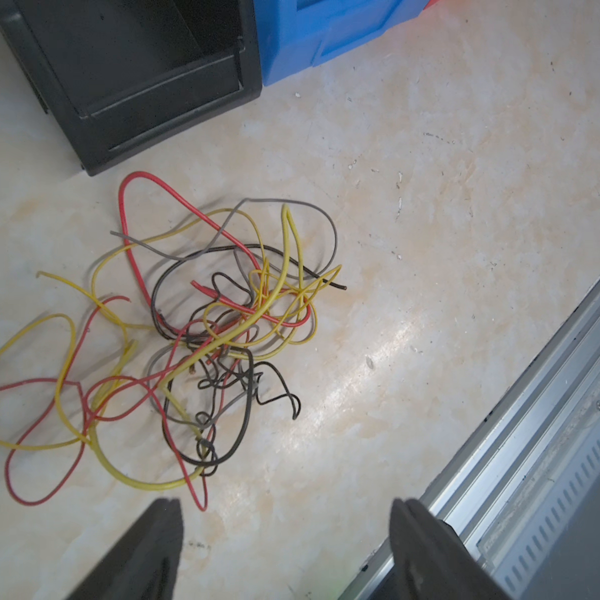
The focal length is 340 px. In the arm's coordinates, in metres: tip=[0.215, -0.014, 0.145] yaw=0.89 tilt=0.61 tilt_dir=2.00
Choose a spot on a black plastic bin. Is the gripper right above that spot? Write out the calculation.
Black plastic bin: at (110, 55)
Where the gripper would land: (216, 413)
Error right in the image ≈ -0.069 m
Error up in the image ≈ 0.213 m
Image right, in the arm's axes = (cos(yaw), sin(yaw)) = (cos(0.89), sin(0.89)) = (0.629, 0.777)
Image up, in the arm's axes = (-sin(yaw), cos(yaw)) = (-0.777, 0.629)
Move = error right × image right + error up × image up = -0.069 × (0.629, 0.777) + 0.213 × (-0.777, 0.629) = (-0.209, 0.080) m
Goal = tip + move = (0.215, -0.014) + (-0.209, 0.080) = (0.006, 0.066) m
Length of the move = √((-0.209)² + 0.080²) = 0.224 m
Lined up (within 0.02 m)? 0.224 ≥ 0.02, so no
